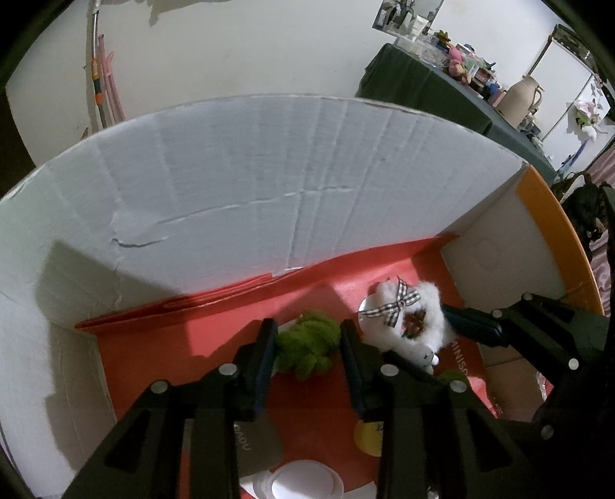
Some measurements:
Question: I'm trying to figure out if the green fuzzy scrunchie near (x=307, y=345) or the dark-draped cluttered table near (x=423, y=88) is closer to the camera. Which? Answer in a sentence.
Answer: Looking at the green fuzzy scrunchie near (x=307, y=345) and the dark-draped cluttered table near (x=423, y=88), the camera sits closer to the green fuzzy scrunchie.

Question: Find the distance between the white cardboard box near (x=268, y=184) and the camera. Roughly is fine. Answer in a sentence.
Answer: By my estimate, the white cardboard box near (x=268, y=184) is 0.07 m from the camera.

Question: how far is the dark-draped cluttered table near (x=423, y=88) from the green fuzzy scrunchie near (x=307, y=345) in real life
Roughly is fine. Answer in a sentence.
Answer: Going straight from the green fuzzy scrunchie near (x=307, y=345) to the dark-draped cluttered table near (x=423, y=88) covers 0.98 m.

